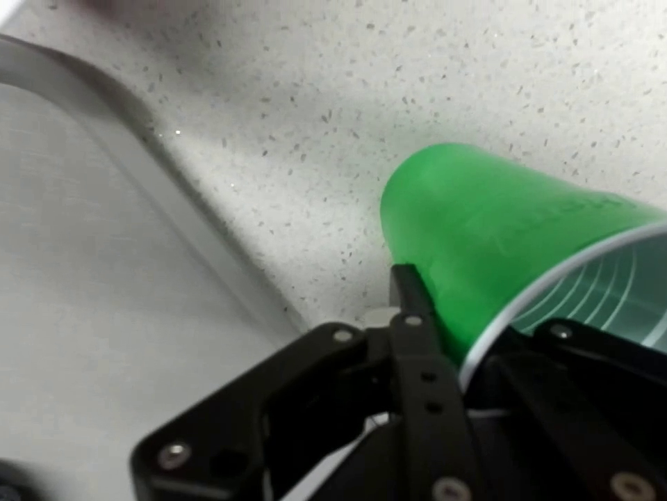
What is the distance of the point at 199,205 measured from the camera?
0.742 feet

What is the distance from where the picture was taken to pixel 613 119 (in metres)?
0.235

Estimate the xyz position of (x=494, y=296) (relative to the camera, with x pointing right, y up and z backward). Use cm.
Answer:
(3.8, -1.1, -11.9)

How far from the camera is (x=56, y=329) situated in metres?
0.245

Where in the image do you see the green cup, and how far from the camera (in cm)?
[487, 223], 13.9 cm

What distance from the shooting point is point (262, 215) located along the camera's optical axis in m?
0.234

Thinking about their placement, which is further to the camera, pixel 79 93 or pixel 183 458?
pixel 79 93

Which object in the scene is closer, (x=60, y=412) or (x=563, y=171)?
(x=563, y=171)

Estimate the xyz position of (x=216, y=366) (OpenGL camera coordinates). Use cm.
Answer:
(-6.3, -6.2, -27.1)

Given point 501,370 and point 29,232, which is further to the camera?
point 29,232

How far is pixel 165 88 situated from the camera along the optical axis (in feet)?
0.659

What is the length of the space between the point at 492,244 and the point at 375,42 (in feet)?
0.369

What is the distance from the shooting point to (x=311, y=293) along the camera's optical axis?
10.22 inches

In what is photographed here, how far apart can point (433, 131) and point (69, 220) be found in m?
0.165

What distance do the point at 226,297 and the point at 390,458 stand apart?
0.581 ft

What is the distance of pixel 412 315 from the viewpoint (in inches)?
5.05

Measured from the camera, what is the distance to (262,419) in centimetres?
9.4

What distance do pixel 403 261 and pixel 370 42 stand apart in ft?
0.299
